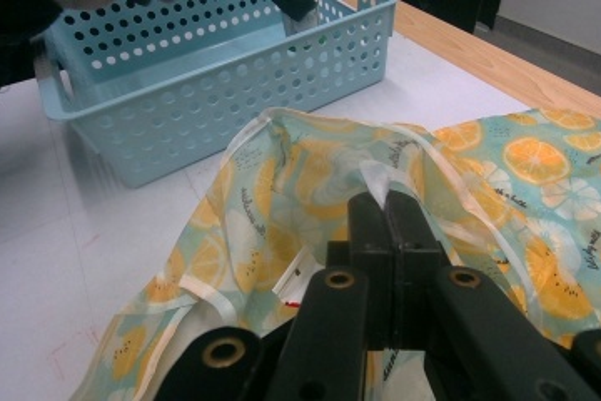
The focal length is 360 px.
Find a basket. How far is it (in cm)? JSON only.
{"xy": [137, 96], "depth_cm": 24.8}
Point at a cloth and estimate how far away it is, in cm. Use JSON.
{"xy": [561, 211], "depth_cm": 25.9}
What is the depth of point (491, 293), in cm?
6.8
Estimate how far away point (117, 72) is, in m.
0.408
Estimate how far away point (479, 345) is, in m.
0.054
